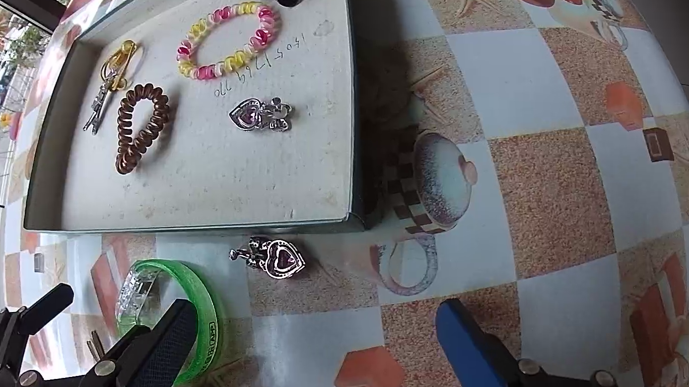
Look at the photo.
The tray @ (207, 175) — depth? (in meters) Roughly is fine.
0.16
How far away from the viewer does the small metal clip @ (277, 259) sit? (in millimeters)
145
